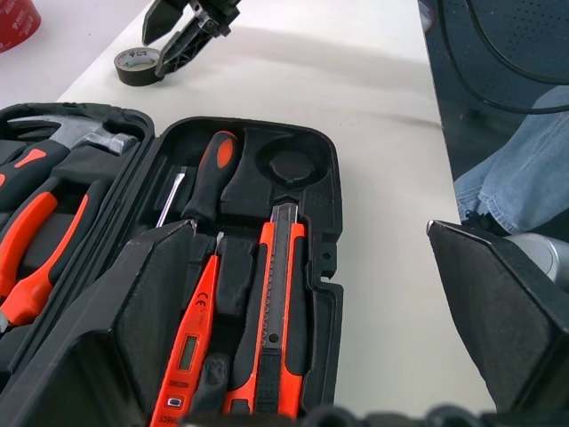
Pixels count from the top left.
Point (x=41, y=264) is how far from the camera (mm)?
211 mm.
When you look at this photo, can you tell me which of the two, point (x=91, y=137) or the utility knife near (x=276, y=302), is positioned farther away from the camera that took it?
Point (x=91, y=137).
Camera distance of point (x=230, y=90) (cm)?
35.6 cm.
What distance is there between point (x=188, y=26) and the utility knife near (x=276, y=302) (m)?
0.266 m.
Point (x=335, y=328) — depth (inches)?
7.5 in.
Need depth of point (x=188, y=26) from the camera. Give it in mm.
318 mm.
